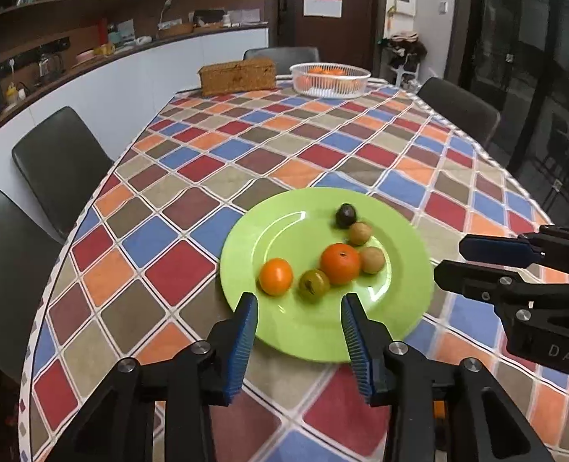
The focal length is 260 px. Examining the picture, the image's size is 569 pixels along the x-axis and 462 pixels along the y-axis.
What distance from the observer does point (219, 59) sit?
146.7cm

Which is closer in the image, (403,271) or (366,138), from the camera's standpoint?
(403,271)

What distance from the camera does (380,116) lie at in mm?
586

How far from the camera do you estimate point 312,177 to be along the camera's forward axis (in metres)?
0.383

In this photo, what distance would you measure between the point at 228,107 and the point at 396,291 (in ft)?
2.098

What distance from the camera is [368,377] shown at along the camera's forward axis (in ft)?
0.225

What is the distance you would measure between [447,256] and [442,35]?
197.8 centimetres

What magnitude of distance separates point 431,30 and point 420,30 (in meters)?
0.177

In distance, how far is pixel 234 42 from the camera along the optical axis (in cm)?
139.6

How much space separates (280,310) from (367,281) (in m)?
0.093

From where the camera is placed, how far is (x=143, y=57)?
129.4cm

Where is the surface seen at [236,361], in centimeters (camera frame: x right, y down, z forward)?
(-1.7, 4.6, 8.2)

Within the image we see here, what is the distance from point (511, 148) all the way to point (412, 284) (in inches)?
61.76

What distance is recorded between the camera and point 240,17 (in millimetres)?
1400

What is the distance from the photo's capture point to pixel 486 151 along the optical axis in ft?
1.619

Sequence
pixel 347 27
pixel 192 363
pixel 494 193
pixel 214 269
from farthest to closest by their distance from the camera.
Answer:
pixel 347 27 > pixel 494 193 > pixel 214 269 > pixel 192 363

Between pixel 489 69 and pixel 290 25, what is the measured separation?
1.583m

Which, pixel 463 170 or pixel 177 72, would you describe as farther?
pixel 177 72

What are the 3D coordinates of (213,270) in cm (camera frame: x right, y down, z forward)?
(-7.7, 4.3, 27.0)

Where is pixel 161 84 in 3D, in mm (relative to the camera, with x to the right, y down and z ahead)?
(-902, -1057, 1499)

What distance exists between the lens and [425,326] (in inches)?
8.31

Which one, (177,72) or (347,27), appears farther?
(347,27)

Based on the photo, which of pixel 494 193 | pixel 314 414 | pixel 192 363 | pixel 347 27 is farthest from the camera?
pixel 347 27
